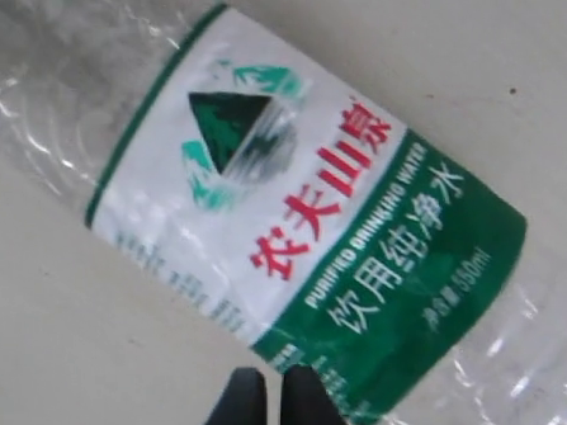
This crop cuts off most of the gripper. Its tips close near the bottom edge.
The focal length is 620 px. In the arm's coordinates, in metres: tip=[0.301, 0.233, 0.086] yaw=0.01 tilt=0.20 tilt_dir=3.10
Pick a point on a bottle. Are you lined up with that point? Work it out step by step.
Bottle: pixel (317, 221)
Spot straight below the gripper: (304, 318)
Offset right in the image: about 0.002 m
Offset up in the image: about 0.026 m
Image right, in the arm's axes = (cos(yaw), sin(yaw)) = (cos(0.01), sin(0.01)) = (1.000, 0.010)
Image up, in the arm's axes = (-sin(yaw), cos(yaw)) = (-0.010, 1.000)
Move = offset right * image right + offset up * image up = 0.002 * (1.000, 0.010) + 0.026 * (-0.010, 1.000) = (0.002, 0.026) m
Target = tip + move = (0.301, 0.233) + (0.002, 0.026) = (0.303, 0.259) m
Length of the move = sqrt(0.002^2 + 0.026^2) = 0.026 m
Lined up (within 0.02 m)? 0.026 >= 0.02, so no
